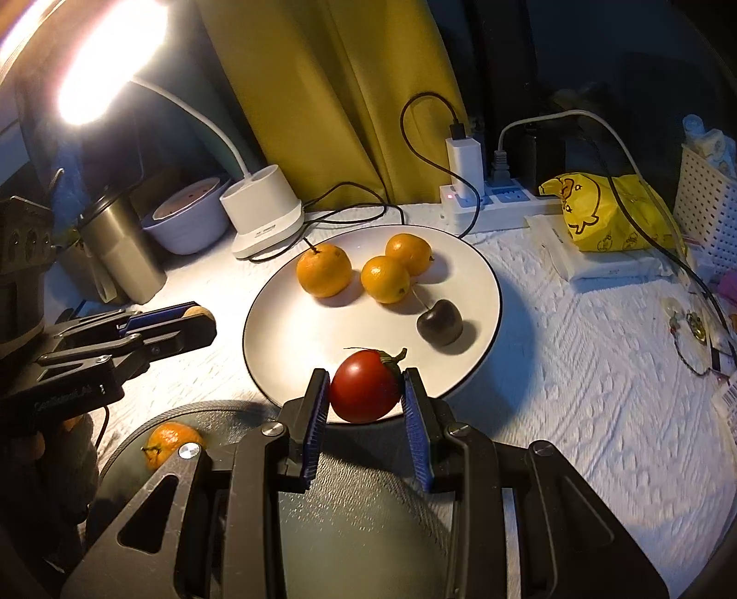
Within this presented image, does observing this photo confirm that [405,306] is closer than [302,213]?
Yes

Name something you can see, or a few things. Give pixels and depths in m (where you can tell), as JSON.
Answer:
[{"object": "dark cherry", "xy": [440, 323], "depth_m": 0.161}, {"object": "red tomato", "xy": [365, 386], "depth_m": 0.110}, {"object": "power strip", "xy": [488, 203], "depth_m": 0.245}, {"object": "grey dish", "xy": [207, 410], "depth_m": 0.176}, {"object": "steel cup", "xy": [119, 249]}, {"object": "white basket", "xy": [705, 198]}]

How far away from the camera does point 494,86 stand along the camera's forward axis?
0.229 metres

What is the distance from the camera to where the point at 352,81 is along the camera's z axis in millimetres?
233

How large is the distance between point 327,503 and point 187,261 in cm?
38.8

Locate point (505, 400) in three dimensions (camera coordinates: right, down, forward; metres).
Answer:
(0.080, 0.057, 0.140)

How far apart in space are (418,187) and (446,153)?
0.061 metres

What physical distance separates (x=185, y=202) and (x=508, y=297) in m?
0.464

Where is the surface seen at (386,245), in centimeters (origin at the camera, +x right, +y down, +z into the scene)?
(1.8, -4.8, 24.2)

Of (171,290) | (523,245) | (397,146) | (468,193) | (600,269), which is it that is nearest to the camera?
(600,269)

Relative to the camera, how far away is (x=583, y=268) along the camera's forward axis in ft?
0.551

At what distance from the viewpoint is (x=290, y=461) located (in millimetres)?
70

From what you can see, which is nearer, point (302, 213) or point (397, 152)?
point (397, 152)

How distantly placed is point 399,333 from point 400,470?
8.9cm

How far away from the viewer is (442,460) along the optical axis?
2.79 inches

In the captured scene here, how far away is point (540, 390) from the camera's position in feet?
0.448

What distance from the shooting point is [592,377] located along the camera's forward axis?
0.421ft

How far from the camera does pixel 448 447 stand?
7.4 cm
